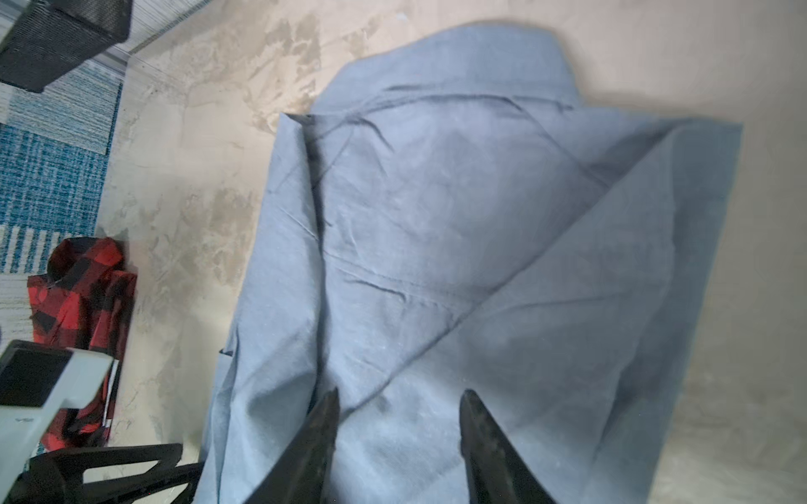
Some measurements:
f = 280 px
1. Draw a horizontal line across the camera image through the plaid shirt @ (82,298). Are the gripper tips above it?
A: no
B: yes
A: no
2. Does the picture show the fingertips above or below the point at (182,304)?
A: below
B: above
A: below
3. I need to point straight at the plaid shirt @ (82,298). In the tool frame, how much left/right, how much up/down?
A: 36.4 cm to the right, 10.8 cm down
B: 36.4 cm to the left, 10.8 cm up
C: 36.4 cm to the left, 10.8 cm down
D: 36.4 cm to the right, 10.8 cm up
C: 36.4 cm to the left, 10.8 cm down
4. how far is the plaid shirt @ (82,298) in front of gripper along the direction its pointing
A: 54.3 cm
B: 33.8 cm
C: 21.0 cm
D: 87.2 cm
C: 21.0 cm
